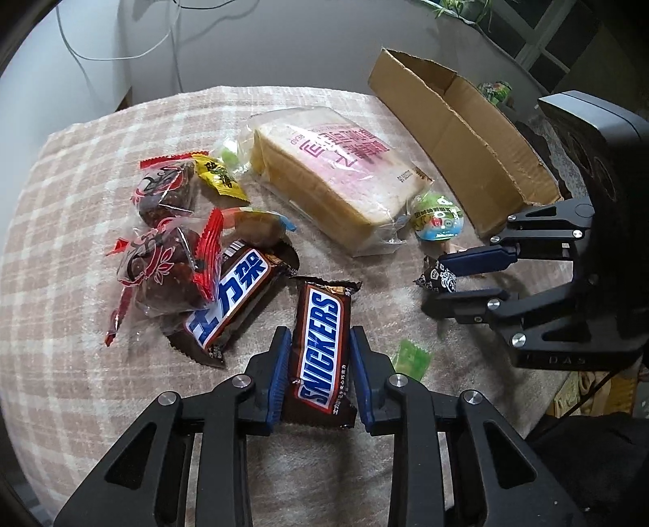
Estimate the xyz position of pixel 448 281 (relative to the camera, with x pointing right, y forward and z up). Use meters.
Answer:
(0.080, 0.140, -0.007)

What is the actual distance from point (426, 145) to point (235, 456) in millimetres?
281

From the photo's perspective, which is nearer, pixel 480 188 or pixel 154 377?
pixel 154 377

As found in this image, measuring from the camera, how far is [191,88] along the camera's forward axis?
46.0cm

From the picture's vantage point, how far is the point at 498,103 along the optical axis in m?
0.562

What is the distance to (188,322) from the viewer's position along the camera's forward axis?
0.331 feet

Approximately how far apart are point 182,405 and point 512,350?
134 millimetres

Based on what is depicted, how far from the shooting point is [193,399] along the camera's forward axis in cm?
6.8

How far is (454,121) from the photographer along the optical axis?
0.171 metres

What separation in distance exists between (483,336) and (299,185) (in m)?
0.168

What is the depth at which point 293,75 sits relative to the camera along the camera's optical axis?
51.9 cm

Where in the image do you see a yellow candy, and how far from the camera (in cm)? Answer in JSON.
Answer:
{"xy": [219, 176], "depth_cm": 13.9}

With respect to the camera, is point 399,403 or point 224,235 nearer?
point 399,403

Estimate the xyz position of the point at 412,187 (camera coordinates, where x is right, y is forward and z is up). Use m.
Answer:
(0.059, 0.145, 0.052)

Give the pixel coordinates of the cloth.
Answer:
(72, 228)

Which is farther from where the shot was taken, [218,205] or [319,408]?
[218,205]

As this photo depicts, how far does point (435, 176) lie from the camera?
21.4 centimetres

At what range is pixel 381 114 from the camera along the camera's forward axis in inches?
9.42

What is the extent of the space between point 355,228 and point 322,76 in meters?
0.656
